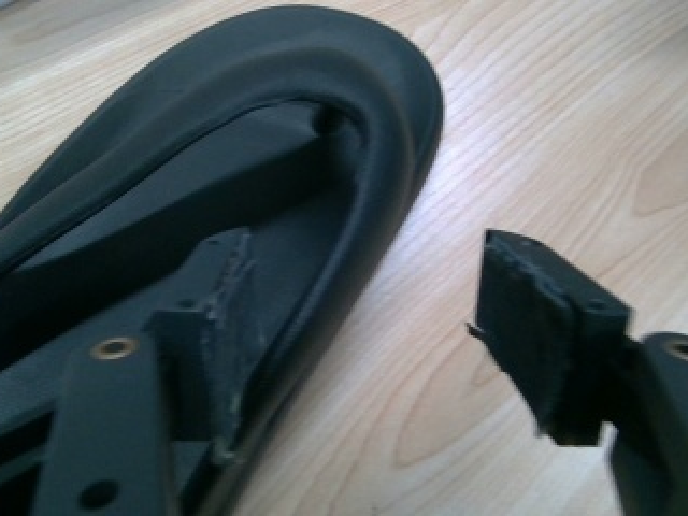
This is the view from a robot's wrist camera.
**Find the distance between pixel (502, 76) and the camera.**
22.3 cm

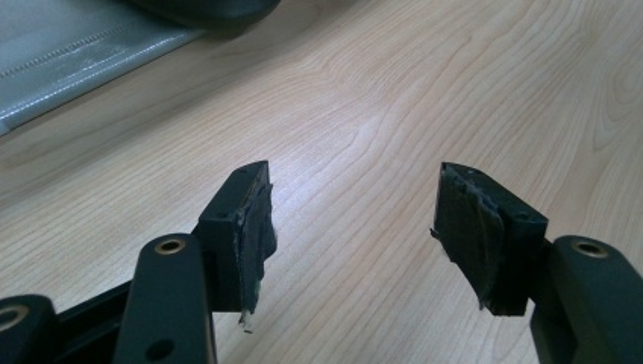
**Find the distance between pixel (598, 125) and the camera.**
25.9 cm

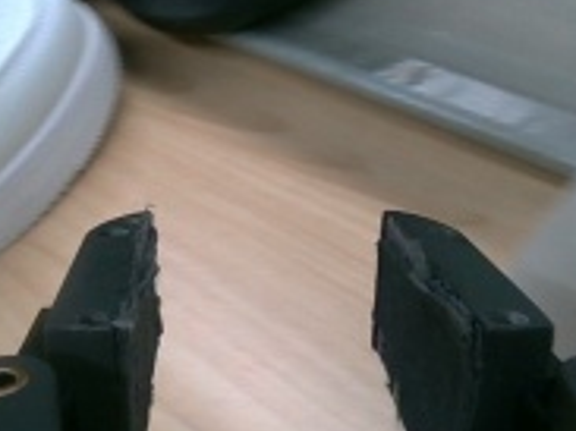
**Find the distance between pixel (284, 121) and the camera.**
27.6 cm

